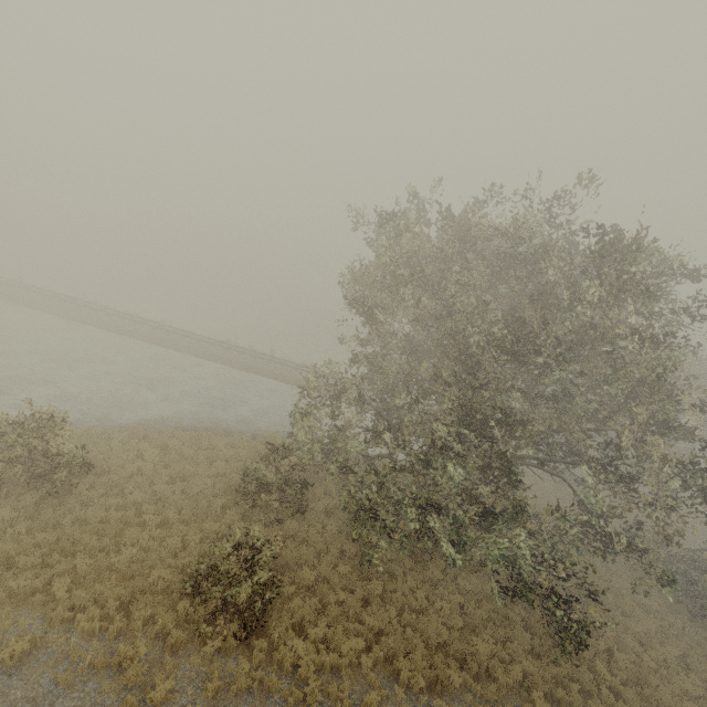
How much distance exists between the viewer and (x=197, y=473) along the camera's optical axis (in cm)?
1659

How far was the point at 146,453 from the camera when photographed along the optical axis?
53.5ft

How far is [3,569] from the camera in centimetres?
992

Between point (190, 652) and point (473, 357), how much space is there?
1180 centimetres

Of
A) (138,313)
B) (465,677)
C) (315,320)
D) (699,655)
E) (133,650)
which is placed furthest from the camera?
(315,320)

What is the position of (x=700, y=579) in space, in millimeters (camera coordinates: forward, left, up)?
(17875, -17568, -11423)

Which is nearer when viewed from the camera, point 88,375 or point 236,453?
point 236,453

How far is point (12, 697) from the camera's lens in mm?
7633

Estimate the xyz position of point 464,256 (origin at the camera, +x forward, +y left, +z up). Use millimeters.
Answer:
(12758, -4007, 3488)

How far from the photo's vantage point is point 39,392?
19516 millimetres

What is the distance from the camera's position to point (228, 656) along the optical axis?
31.9ft

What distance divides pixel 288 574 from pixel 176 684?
4538mm

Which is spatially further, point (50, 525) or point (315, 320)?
point (315, 320)

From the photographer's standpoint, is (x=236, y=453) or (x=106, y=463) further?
(x=236, y=453)

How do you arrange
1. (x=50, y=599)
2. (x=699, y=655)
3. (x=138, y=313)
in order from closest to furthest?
(x=50, y=599) < (x=699, y=655) < (x=138, y=313)

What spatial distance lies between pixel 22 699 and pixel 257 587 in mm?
5328

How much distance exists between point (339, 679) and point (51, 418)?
12395mm
